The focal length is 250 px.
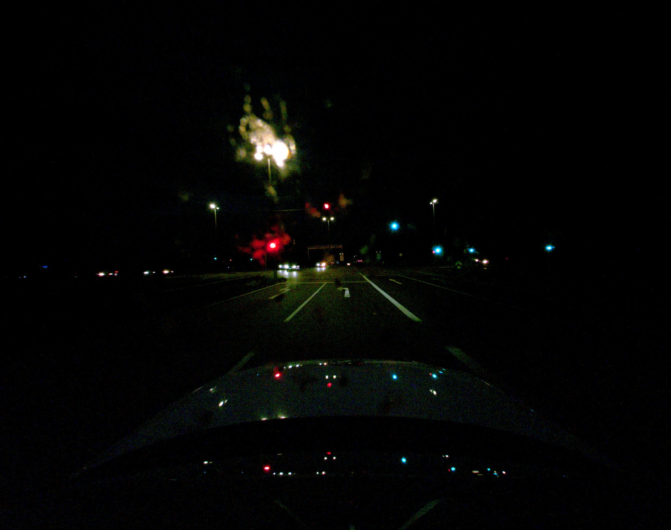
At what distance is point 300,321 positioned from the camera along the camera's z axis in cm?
670

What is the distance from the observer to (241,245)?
66343mm

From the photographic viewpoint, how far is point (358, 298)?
1081 cm

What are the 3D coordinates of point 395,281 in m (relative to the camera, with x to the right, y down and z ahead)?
(4.13, 1.34, 18.78)

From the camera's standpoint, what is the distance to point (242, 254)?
218 feet

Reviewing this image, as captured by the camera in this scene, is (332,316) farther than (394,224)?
No

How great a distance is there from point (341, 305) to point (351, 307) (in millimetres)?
466

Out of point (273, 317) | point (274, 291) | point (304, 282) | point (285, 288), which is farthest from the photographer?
point (304, 282)

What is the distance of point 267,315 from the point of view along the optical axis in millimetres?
7655

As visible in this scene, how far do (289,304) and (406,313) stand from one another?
4346 millimetres

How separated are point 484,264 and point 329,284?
114 ft

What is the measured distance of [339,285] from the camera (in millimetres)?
17327

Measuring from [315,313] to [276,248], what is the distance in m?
16.1

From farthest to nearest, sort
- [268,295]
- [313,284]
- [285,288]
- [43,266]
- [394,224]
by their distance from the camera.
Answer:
[43,266]
[394,224]
[313,284]
[285,288]
[268,295]

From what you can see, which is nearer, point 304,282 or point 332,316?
point 332,316

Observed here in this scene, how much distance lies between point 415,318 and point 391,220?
2416 centimetres

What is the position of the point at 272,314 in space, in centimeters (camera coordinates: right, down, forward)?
(-208, 156, 774)

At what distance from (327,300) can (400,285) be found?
7.06m

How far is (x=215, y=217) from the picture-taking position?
4241 centimetres

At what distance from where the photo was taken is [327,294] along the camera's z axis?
12.5 metres

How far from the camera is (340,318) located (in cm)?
698

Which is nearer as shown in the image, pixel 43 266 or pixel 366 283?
pixel 366 283

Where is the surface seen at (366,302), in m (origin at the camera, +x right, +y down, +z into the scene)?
(1.01, 1.47, 9.62)
